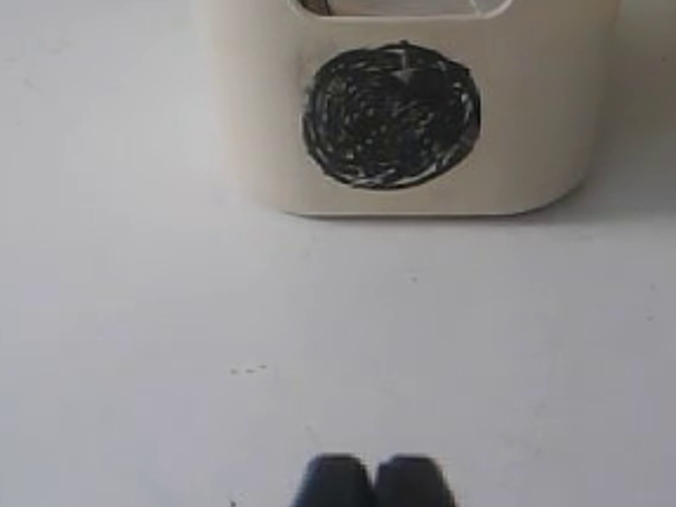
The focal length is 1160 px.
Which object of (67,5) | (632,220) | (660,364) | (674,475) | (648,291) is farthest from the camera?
(67,5)

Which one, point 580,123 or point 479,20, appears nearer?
point 479,20

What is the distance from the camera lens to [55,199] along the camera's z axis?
0.496m

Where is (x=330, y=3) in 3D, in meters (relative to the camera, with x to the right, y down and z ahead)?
(-0.003, -0.092, 0.423)

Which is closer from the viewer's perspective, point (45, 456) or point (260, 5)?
point (45, 456)

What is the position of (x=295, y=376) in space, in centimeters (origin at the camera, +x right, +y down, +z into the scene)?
(-1.4, 4.2, 39.5)

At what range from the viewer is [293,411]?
0.381m

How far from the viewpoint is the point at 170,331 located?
41.9 cm

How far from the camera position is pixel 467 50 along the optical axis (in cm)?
41.0

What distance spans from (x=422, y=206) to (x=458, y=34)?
0.078m

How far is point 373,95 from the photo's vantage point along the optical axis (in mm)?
425

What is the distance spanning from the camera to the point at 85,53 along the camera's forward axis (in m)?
0.611

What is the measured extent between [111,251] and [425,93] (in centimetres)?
14.1

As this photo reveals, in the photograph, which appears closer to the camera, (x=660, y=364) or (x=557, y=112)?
(x=660, y=364)

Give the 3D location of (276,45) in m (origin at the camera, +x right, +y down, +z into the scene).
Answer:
(-0.022, -0.075, 0.416)

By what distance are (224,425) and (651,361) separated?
145 mm

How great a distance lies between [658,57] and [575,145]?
0.485ft

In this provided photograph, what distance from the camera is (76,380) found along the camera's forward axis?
0.400m

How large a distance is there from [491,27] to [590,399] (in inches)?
5.20

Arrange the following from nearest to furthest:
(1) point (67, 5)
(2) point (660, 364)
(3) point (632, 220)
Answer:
(2) point (660, 364), (3) point (632, 220), (1) point (67, 5)

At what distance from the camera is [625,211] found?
0.467 m

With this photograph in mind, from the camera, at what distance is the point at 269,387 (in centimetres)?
39.1

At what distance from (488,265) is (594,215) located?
2.16 inches
